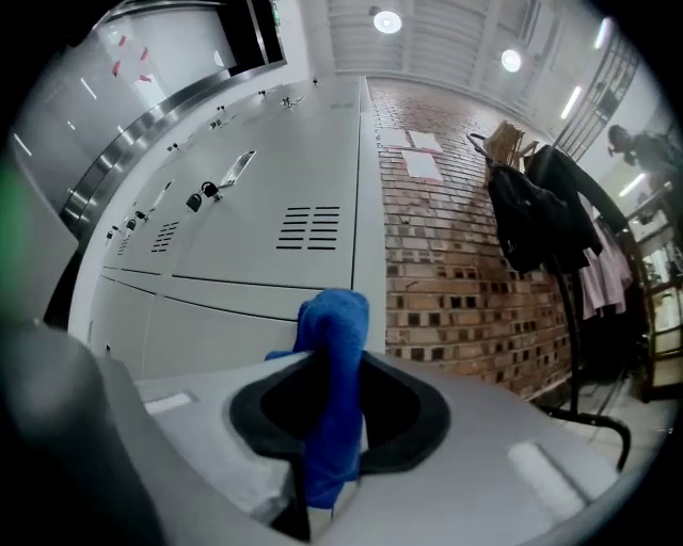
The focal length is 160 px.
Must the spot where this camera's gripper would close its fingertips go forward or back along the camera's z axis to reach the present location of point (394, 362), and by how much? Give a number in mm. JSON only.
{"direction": "back", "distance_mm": 22}

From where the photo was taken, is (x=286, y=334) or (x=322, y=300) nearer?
(x=322, y=300)

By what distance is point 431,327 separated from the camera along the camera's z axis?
52.6cm

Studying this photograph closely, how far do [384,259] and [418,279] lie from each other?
0.506m

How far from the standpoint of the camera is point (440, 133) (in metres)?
1.024

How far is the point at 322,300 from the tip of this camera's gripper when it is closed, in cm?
3.5

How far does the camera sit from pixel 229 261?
16.8 cm

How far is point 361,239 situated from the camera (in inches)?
6.56

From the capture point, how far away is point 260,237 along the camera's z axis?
6.98 inches

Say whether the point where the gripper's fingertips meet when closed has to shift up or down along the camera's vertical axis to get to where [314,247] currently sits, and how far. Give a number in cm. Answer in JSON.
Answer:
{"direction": "up", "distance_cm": 7.9}

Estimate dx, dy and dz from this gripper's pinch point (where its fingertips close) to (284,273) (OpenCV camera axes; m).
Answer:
(-0.052, -0.052, 0.052)

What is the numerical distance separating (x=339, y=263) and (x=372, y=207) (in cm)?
8.2

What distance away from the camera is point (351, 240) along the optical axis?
6.57 inches

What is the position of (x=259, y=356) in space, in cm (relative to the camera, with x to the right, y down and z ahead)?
(-7.7, 7.8, 13.0)

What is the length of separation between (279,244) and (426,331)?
0.567m

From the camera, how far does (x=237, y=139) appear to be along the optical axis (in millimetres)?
309

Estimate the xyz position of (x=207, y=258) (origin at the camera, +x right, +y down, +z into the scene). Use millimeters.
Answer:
(-176, -18, 173)

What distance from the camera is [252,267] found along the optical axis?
164 mm

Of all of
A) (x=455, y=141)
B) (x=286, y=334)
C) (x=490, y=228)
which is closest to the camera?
(x=286, y=334)

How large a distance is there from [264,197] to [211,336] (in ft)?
0.616

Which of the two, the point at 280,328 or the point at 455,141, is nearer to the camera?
the point at 280,328

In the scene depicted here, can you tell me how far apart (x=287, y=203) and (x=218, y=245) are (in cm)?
10.8

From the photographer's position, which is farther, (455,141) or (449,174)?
(455,141)

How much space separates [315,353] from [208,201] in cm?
30.3

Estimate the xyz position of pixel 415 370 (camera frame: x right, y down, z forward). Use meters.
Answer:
(0.038, 0.052, 0.073)

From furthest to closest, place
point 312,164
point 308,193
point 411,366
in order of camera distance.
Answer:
1. point 312,164
2. point 308,193
3. point 411,366

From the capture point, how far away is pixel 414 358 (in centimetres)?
49.5
